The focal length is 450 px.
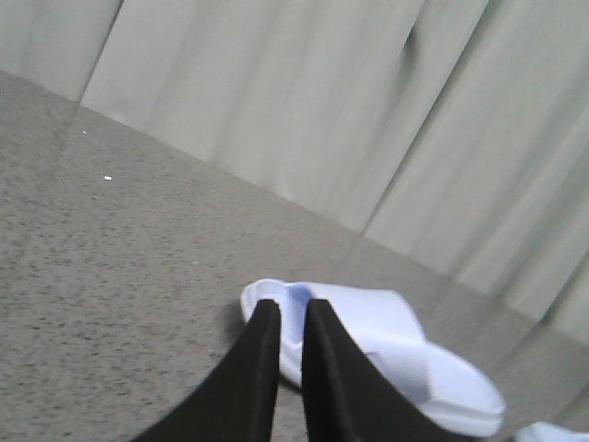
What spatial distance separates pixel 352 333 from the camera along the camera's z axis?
0.30 meters

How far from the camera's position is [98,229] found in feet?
1.12

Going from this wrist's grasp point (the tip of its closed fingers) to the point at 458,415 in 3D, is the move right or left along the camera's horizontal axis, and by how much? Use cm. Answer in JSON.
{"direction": "right", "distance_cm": 11.7}

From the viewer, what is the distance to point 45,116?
1.612 ft

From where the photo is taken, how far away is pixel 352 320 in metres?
0.31

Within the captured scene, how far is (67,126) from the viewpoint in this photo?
49.5 centimetres

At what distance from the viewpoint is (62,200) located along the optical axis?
35.3 cm

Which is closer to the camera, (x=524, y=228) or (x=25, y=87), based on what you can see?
(x=25, y=87)

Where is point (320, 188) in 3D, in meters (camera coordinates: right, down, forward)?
(0.038, -0.021, 0.669)

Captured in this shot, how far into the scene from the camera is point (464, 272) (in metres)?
0.76

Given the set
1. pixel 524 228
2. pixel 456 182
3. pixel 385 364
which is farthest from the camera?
pixel 524 228

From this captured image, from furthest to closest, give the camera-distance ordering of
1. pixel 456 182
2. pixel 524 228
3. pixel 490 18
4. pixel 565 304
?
pixel 565 304, pixel 524 228, pixel 456 182, pixel 490 18

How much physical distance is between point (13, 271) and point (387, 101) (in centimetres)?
52.3

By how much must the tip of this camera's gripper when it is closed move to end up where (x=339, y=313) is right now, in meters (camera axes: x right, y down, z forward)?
(0.031, 0.044, 0.198)

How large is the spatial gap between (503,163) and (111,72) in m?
0.59

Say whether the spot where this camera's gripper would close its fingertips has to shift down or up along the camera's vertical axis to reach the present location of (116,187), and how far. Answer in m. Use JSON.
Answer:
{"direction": "up", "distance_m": 0.047}

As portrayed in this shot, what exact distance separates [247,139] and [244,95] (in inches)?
2.47

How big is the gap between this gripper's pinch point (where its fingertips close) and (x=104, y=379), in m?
0.15

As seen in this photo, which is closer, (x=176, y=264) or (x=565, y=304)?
(x=176, y=264)

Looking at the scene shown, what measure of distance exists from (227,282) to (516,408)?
0.977 feet

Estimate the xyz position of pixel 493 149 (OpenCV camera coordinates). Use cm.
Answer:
(31.4, -8.4, 72.1)

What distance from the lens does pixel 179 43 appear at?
0.56 metres

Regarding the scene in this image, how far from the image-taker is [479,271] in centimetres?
75.7

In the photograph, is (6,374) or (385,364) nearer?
(6,374)

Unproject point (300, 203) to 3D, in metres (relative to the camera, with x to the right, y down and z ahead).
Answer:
(0.008, 0.002, 0.673)

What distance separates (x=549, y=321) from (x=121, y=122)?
779 mm

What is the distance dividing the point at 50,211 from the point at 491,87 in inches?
22.77
